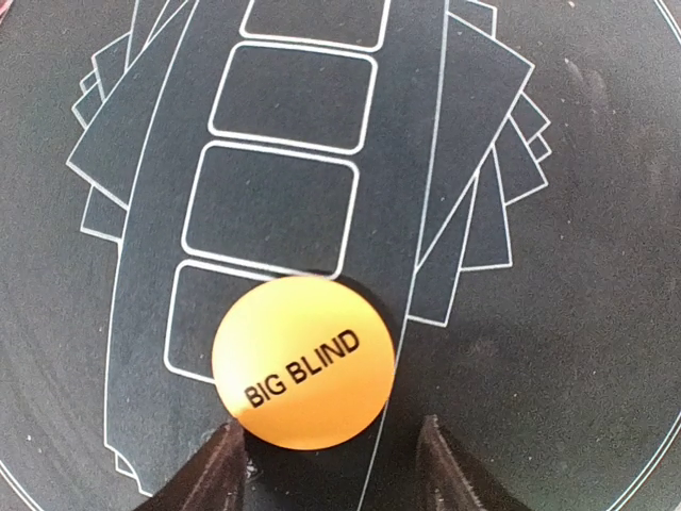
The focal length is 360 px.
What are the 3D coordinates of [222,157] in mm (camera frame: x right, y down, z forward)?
(-31, -28, 99)

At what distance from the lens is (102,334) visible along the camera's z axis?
0.321 feet

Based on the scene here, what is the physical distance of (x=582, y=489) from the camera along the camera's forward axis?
92mm

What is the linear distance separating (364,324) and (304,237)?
28 millimetres

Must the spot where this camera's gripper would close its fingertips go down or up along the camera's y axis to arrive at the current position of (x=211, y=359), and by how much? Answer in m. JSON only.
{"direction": "up", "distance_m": 0.023}

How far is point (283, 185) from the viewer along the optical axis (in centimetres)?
9.8

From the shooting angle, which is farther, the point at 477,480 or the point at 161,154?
the point at 161,154

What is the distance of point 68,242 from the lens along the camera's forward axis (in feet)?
0.326

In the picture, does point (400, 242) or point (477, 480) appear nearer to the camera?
point (477, 480)

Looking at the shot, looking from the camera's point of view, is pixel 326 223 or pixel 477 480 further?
pixel 326 223

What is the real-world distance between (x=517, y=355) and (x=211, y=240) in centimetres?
9.5

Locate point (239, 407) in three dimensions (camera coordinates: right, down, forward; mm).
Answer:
(-24, 39, 87)

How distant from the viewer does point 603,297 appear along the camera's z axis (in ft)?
0.312

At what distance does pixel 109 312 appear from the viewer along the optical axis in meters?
0.098

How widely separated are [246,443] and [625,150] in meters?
0.159

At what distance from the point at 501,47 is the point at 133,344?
0.498ft

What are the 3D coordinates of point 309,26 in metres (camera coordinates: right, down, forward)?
(-0.007, -0.073, 0.100)

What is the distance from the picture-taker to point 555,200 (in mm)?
97

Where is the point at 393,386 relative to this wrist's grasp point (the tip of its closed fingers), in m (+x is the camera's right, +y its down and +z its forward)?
(0.017, -0.016, 0.002)

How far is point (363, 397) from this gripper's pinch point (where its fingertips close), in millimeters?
20

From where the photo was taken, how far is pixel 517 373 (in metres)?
0.095

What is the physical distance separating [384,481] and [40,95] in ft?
0.606

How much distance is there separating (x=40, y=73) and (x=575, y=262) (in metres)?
0.208

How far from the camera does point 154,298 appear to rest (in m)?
0.098

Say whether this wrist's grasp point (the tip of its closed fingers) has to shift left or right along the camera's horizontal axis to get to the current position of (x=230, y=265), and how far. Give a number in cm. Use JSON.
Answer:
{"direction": "left", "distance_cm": 2.8}
